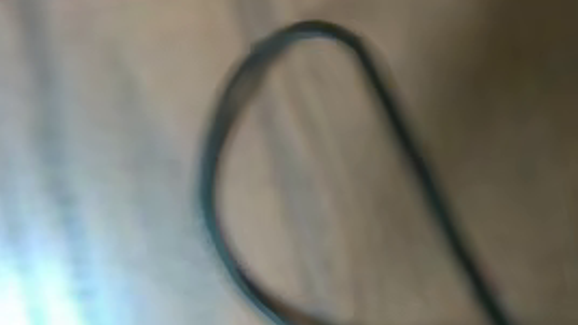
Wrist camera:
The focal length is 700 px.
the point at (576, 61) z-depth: 26 centimeters
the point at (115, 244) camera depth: 25 centimeters
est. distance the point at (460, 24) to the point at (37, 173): 15 centimeters
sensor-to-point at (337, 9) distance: 25 centimeters
